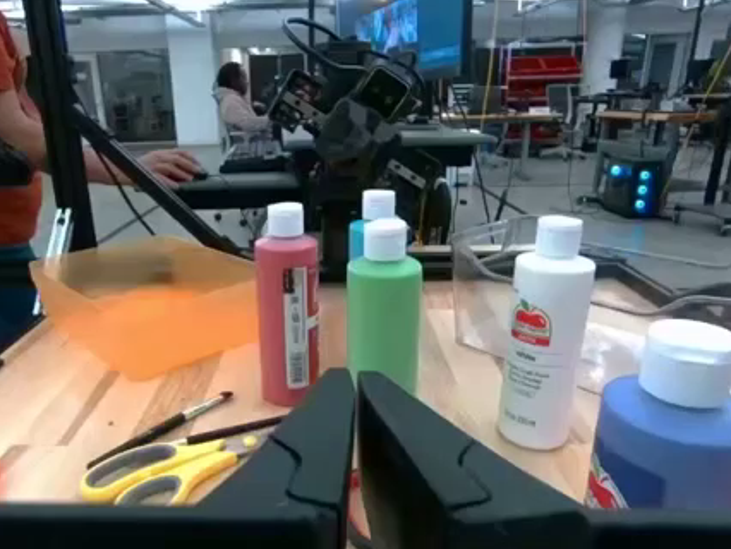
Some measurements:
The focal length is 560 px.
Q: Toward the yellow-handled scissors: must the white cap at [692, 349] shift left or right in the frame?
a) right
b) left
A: b
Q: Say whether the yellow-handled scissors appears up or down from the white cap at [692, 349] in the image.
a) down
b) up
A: a
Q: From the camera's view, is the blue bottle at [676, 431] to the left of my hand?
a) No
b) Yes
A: a
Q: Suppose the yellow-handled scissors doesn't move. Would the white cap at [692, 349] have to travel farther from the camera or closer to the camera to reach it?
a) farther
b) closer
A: a
